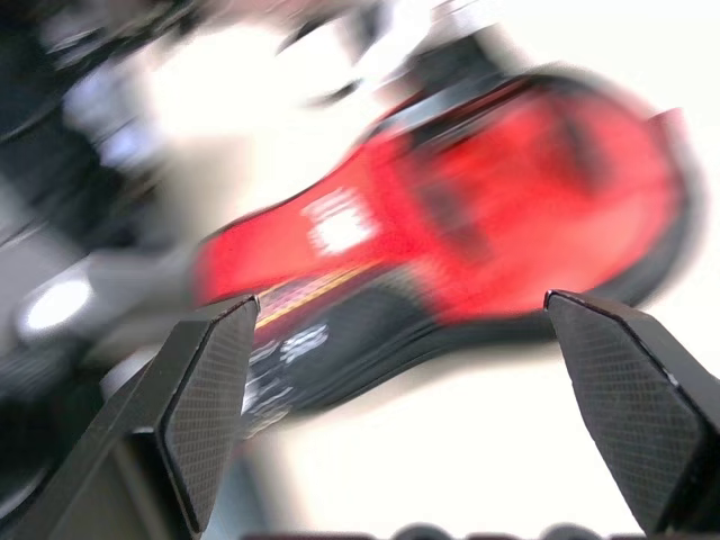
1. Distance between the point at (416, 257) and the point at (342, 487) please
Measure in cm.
I get 12cm.
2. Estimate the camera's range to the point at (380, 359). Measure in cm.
Somewhere near 21cm.
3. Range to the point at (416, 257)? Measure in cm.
23cm from the camera.
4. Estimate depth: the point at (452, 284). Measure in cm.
Roughly 22cm from the viewpoint.
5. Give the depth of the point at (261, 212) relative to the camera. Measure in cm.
Its depth is about 26cm.
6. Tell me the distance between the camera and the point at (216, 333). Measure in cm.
8cm or so.
